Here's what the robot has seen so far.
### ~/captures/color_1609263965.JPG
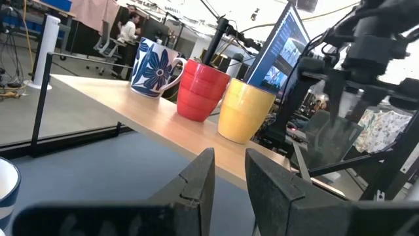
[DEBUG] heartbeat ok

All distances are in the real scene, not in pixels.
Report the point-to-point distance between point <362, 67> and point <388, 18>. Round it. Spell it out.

eight centimetres

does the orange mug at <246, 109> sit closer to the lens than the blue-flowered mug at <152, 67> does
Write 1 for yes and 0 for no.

1

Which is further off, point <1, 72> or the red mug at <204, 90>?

point <1, 72>

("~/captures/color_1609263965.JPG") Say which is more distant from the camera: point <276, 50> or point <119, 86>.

point <276, 50>

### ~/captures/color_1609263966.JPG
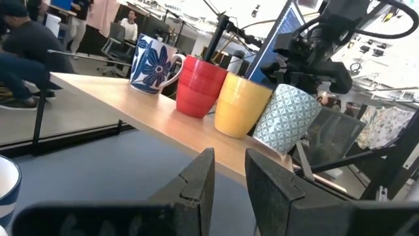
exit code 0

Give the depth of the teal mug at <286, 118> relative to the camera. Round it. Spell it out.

thirty-three centimetres

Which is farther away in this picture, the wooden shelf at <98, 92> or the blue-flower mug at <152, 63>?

the blue-flower mug

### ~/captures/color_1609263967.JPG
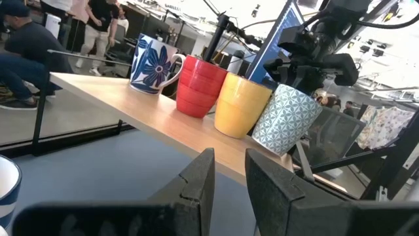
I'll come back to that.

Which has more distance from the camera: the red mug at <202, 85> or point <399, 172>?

point <399, 172>

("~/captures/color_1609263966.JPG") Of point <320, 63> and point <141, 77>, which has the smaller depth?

point <320, 63>

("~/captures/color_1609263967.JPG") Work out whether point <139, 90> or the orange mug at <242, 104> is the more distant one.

point <139, 90>

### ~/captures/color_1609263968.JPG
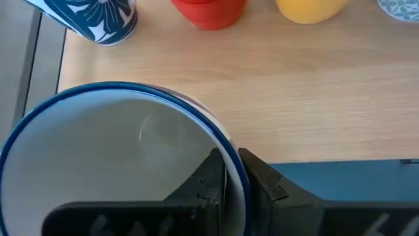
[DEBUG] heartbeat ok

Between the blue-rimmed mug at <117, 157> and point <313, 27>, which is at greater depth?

point <313, 27>

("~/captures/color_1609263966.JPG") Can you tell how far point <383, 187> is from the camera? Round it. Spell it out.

sixty-six centimetres

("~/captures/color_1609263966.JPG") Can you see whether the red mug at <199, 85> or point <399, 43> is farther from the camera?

point <399, 43>

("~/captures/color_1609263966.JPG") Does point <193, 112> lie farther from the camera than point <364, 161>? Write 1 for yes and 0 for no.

0

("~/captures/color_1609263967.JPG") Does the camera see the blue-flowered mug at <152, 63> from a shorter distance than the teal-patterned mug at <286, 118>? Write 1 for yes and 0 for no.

0

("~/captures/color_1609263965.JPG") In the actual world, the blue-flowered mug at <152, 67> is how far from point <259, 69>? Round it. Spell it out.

sixty-six centimetres

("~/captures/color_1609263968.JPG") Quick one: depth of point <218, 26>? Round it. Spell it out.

twenty centimetres

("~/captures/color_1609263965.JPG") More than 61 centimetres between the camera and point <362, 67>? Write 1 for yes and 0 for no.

0

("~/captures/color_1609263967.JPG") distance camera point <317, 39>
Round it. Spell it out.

thirty-nine centimetres

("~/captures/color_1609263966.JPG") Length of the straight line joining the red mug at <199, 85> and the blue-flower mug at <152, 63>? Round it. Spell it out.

eleven centimetres

